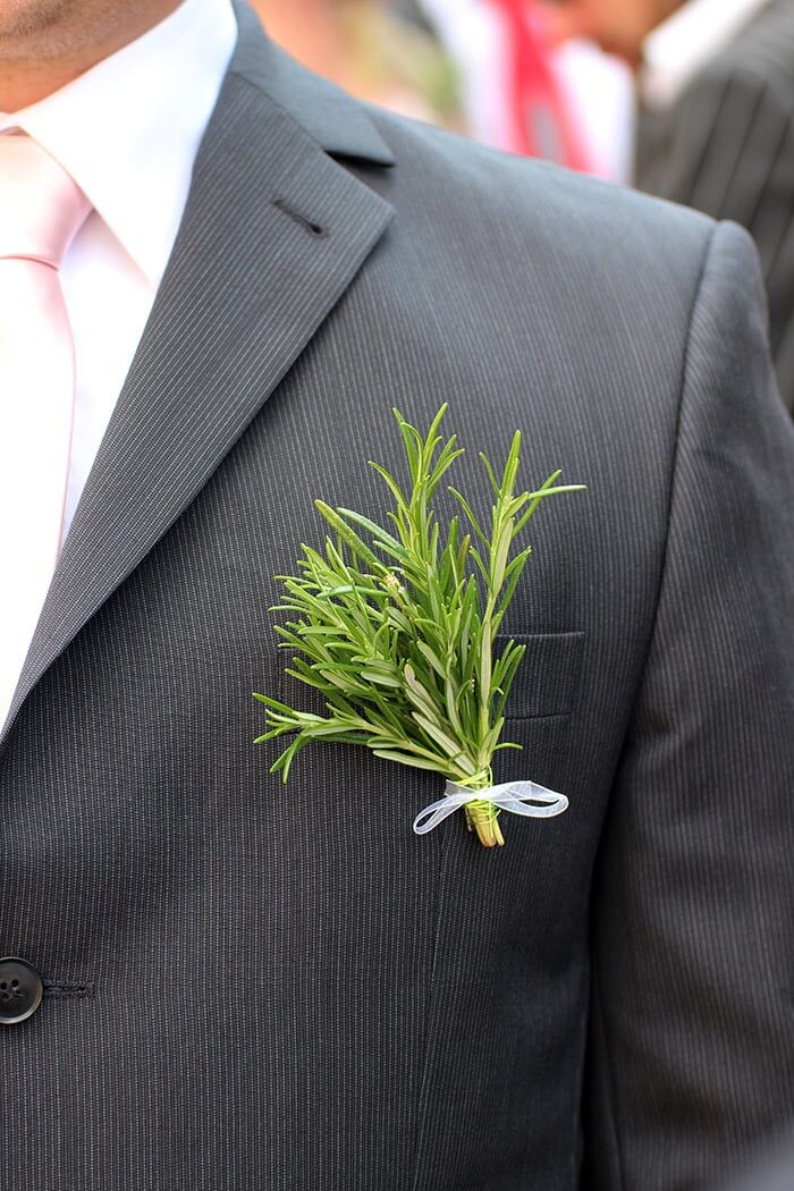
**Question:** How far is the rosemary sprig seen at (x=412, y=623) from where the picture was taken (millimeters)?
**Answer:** 776 mm

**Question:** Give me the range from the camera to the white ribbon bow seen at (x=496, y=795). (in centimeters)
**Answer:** 80.4 cm

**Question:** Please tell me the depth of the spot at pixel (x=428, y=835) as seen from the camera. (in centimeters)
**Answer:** 81.9 cm

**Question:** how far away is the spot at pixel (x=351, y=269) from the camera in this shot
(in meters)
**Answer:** 0.847 m

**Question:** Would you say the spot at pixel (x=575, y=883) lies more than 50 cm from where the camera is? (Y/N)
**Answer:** Y

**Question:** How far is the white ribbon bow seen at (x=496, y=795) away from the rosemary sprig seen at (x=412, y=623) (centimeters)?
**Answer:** 7.1 cm

